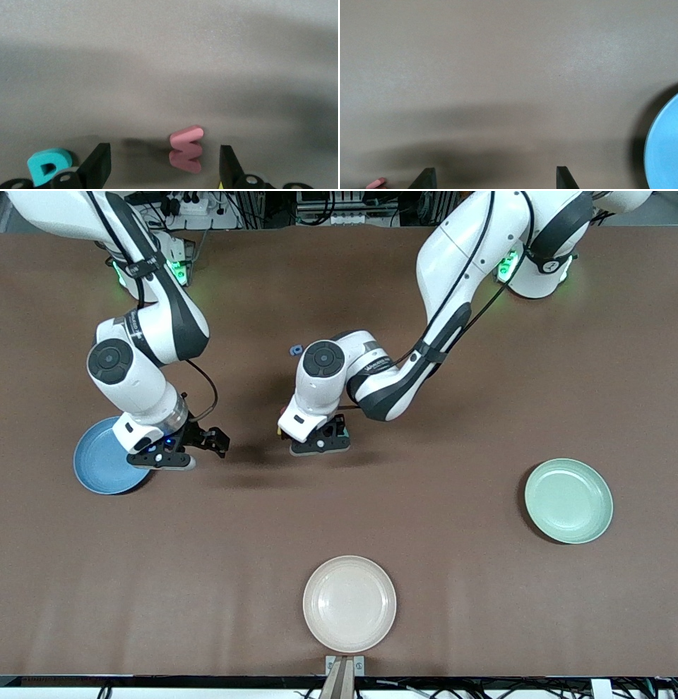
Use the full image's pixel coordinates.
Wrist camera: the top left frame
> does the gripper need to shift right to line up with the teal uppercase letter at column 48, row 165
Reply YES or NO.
NO
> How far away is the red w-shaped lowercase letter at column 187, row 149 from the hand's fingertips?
Measured at the fingertips, my distance to the red w-shaped lowercase letter at column 187, row 149 is 1.8 centimetres.
